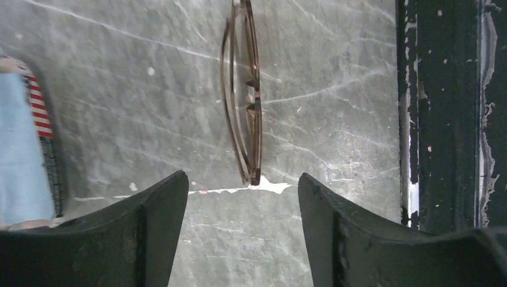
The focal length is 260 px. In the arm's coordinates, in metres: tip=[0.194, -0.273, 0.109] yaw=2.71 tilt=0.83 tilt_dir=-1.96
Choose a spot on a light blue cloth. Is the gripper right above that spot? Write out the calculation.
Light blue cloth: pixel (25, 194)
Where the gripper would land: (251, 159)
Error right in the picture: about -0.211 m
Error up in the picture: about -0.034 m
Picture right, in the arm's axes = (cos(yaw), sin(yaw)) = (cos(2.71), sin(2.71)) = (-0.908, 0.418)
Picture up, in the arm's axes = (-sin(yaw), cos(yaw)) = (-0.418, -0.908)
Move = error right * picture right + error up * picture up = -0.211 * (-0.908, 0.418) + (-0.034) * (-0.418, -0.908) = (0.206, -0.057) m
Target = tip + move = (0.194, -0.273) + (0.206, -0.057) = (0.400, -0.330) m
Length of the move = sqrt(0.206^2 + (-0.057)^2) = 0.214 m
Lined up (within 0.02 m)? 0.214 >= 0.02, so no
